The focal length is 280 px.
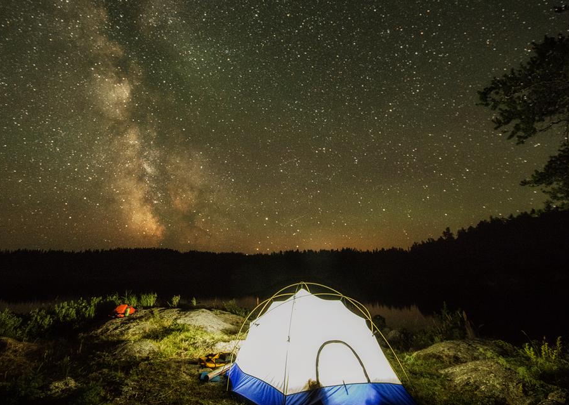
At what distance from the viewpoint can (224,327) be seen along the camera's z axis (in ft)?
30.3

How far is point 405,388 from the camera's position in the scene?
5135mm

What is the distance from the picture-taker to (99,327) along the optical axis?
26.8ft

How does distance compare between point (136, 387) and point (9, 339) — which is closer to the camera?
point (136, 387)

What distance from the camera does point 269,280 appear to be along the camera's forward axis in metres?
52.0

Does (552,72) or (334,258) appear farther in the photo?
(334,258)

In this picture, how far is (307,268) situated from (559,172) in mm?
57410

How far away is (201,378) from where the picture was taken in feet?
18.7

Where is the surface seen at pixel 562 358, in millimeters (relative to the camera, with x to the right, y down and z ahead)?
(5876, 3339, 6267)

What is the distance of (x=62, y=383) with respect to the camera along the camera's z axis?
461cm

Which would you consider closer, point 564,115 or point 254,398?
point 254,398

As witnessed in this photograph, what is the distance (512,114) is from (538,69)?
1015mm

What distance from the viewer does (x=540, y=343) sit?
38.8ft

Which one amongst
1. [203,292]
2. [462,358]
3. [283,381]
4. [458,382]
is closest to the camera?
[283,381]

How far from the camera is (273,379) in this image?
5.01 metres

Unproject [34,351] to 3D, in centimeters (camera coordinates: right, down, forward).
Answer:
(-606, 361, 643)

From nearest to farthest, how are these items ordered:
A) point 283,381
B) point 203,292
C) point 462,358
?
point 283,381, point 462,358, point 203,292

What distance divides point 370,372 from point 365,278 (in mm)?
48507

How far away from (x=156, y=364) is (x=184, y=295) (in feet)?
89.7

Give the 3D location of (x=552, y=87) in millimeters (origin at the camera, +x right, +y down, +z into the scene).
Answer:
(6201, -2666, 6814)

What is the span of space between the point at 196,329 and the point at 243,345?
344cm

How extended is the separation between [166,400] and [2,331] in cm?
591

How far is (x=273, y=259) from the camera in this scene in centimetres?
7255
